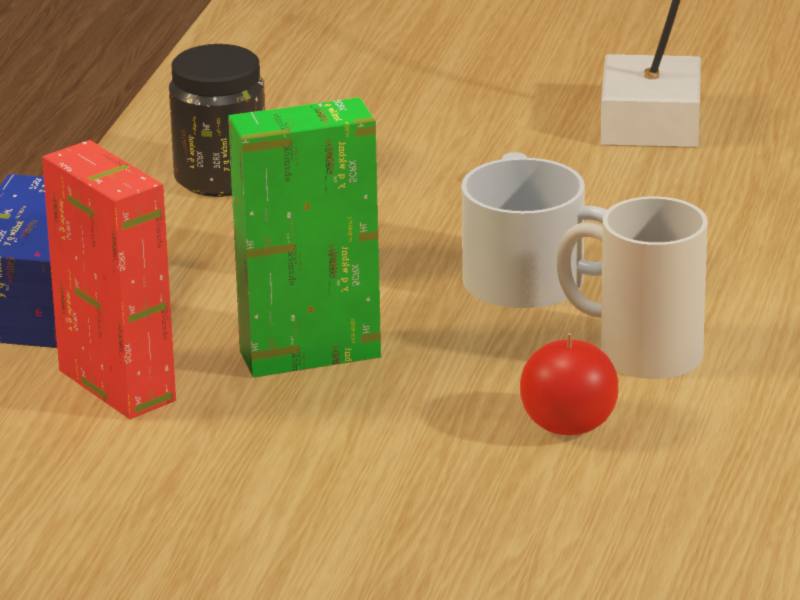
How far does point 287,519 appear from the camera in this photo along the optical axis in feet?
6.701

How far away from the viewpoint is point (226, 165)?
95.18 inches

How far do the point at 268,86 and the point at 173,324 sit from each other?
1.289 feet

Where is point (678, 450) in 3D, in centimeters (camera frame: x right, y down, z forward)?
(18.1, 9.8, 210.7)

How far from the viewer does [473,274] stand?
2286 millimetres

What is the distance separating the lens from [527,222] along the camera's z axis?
7.364 ft

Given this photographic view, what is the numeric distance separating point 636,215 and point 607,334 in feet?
0.274

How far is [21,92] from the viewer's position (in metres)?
4.519

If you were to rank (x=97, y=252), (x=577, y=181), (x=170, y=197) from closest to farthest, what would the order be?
(x=97, y=252) < (x=577, y=181) < (x=170, y=197)

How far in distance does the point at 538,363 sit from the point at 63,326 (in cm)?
32.8

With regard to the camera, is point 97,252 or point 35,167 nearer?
point 97,252

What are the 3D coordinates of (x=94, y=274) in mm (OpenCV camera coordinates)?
(-201, -17, 2126)

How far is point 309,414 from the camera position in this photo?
7.070ft

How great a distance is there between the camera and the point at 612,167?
2468mm

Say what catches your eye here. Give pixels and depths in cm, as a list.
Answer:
- box (306, 236): 215.8 cm
- mug (522, 231): 224.8 cm

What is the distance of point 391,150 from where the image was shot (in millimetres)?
2500

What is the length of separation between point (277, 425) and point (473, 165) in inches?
15.92

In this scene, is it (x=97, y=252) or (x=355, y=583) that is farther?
(x=97, y=252)
